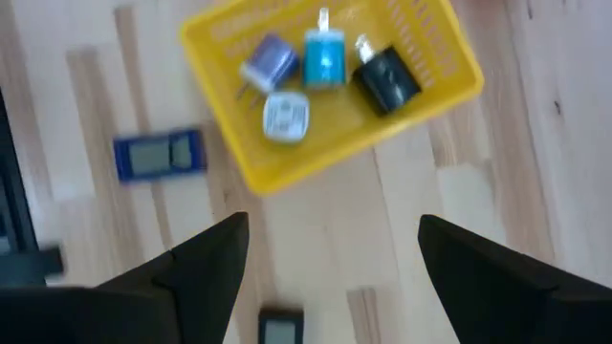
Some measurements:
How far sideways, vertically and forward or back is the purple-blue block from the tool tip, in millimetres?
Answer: left by 34, up by 52, forward by 129
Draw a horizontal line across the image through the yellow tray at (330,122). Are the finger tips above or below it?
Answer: below
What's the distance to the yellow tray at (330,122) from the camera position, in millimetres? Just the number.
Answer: 239
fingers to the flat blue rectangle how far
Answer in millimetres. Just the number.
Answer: 178
